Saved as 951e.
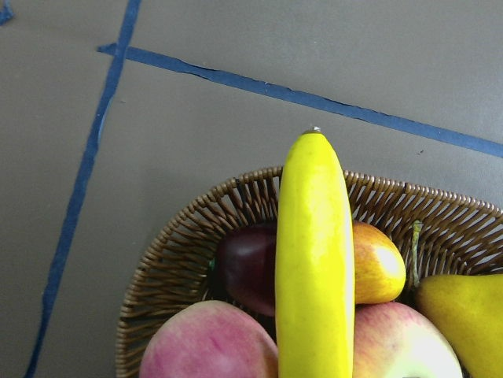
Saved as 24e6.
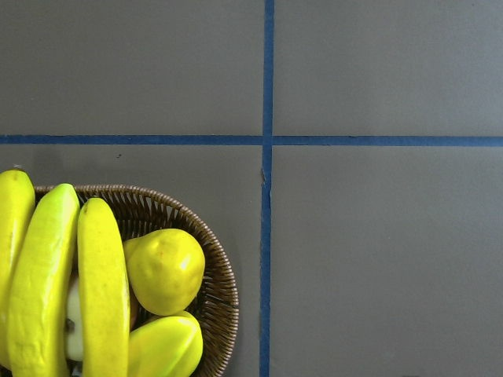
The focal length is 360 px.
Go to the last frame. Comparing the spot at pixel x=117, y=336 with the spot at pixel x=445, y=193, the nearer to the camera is the spot at pixel x=117, y=336.
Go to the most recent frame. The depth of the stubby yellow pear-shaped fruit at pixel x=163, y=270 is 11.9 inches.
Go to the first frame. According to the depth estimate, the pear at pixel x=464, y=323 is 8.8 inches from the camera.
